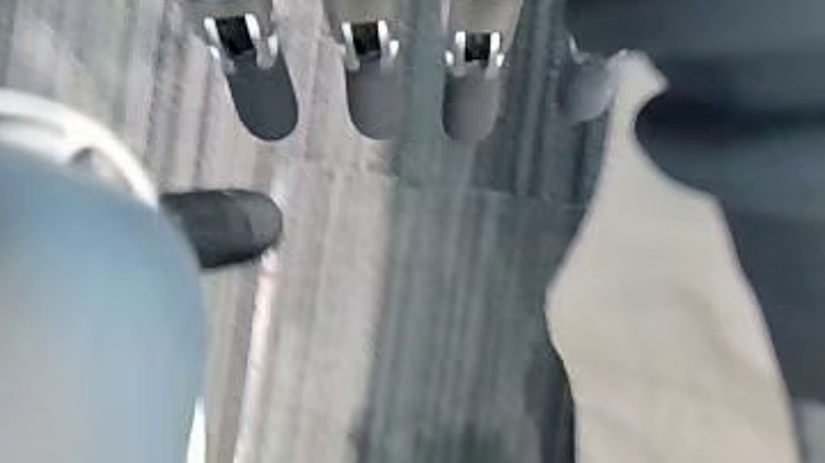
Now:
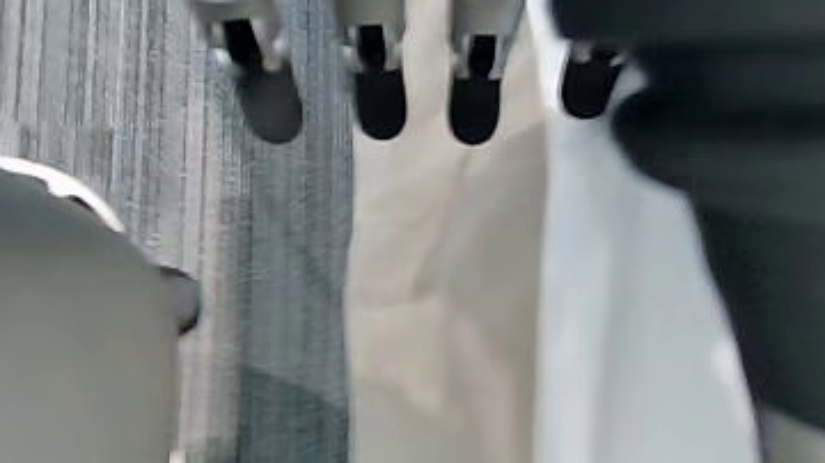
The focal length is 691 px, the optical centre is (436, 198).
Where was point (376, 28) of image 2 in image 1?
on the gripper
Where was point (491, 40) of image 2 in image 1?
on the gripper
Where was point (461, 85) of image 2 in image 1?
on the gripper
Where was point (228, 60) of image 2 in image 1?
on the gripper
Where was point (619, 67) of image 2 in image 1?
on the gripper
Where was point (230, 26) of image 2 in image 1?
on the gripper
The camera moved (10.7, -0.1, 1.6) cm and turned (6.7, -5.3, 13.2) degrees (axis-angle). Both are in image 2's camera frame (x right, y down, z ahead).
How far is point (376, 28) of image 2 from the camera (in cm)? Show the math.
Match in image 1: it moves with the camera, so can't triangulate
Depth by eye ≈ 15.3 cm
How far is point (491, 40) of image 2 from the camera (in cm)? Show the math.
Match in image 1: it moves with the camera, so can't triangulate
Depth by eye ≈ 14.9 cm
